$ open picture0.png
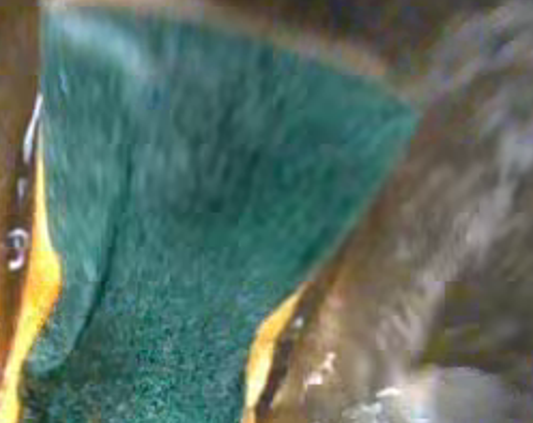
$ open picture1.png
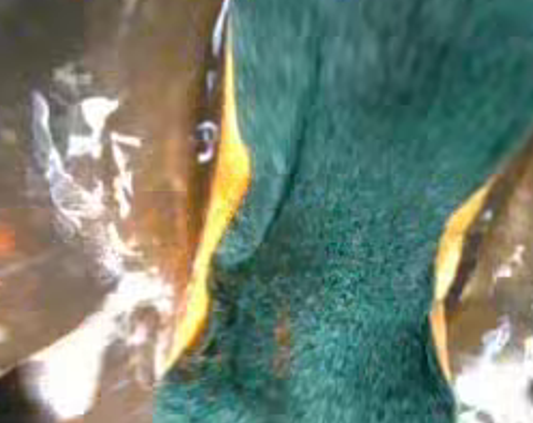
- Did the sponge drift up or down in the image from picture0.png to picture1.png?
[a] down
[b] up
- [b]
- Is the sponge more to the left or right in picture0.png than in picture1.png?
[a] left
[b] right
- [a]
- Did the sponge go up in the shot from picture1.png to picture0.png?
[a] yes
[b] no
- [b]
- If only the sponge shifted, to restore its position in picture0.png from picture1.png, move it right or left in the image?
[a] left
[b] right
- [a]
